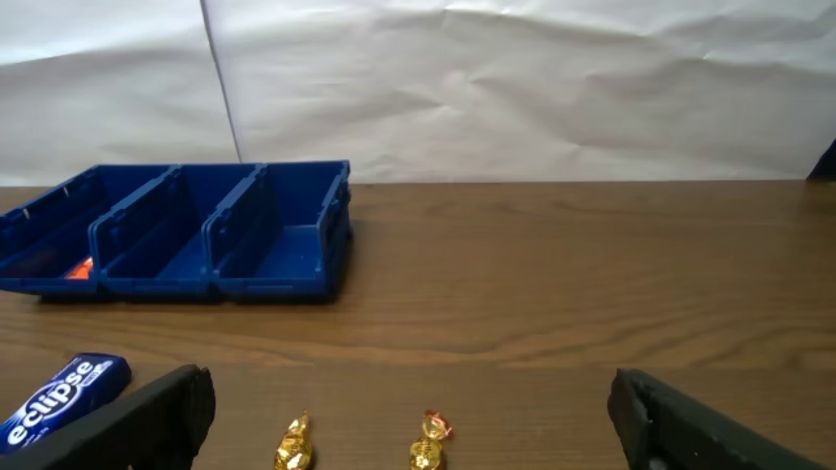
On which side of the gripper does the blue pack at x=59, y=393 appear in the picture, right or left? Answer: left
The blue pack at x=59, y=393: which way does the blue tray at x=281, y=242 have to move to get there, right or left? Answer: left
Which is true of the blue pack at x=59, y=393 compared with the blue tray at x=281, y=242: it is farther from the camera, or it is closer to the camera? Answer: closer
